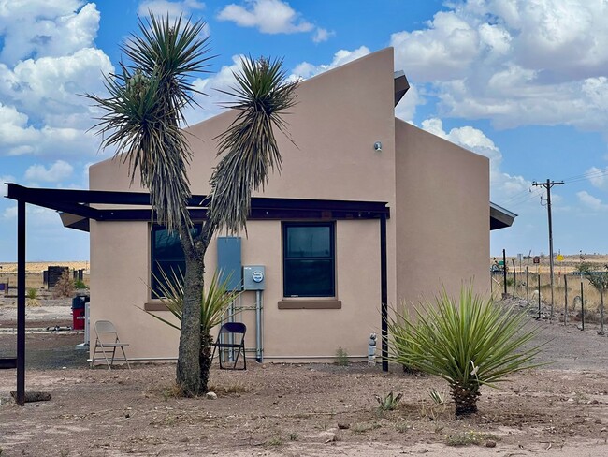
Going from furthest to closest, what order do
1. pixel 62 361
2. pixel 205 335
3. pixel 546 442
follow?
pixel 62 361 → pixel 205 335 → pixel 546 442

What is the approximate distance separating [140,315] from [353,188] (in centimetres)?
449

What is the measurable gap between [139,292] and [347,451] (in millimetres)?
8397

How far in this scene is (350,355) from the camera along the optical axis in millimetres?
15188

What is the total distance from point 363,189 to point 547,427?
7306mm

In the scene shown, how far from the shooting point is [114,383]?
12859 mm

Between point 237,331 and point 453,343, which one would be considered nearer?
point 453,343

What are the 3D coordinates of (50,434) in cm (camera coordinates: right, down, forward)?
(-265, 214, 876)

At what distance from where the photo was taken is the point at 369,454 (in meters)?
7.49

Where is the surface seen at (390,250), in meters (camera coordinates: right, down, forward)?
(1.56, 0.40, 15.15)

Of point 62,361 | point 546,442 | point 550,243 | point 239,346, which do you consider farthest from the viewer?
point 550,243

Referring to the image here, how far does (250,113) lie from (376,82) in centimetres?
473

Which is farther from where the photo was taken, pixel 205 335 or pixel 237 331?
pixel 237 331

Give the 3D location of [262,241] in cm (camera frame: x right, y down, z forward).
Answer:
(-76, 23, 1529)

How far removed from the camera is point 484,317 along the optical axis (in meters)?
9.09

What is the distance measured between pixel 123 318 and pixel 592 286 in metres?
26.1

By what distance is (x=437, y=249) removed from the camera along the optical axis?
16.1 meters

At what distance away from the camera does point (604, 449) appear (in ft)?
25.0

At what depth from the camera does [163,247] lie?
607 inches

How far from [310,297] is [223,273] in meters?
1.66

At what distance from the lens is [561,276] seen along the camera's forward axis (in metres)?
59.7

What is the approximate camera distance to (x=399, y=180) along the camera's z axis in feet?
52.9

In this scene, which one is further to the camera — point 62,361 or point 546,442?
point 62,361
